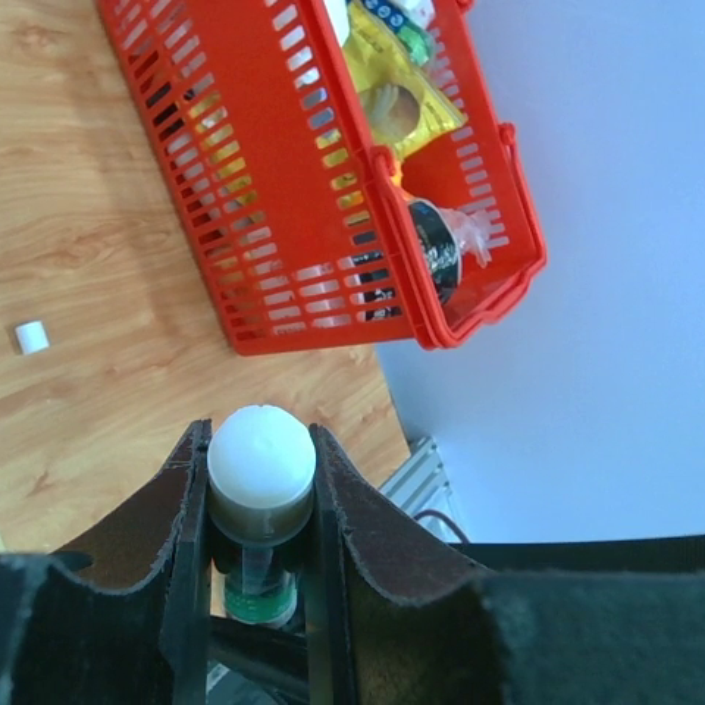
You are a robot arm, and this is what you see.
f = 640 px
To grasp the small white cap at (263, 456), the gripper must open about 0.017 meters.
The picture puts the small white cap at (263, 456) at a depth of 0.099 meters.
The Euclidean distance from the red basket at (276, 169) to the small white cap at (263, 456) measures 0.461 meters.
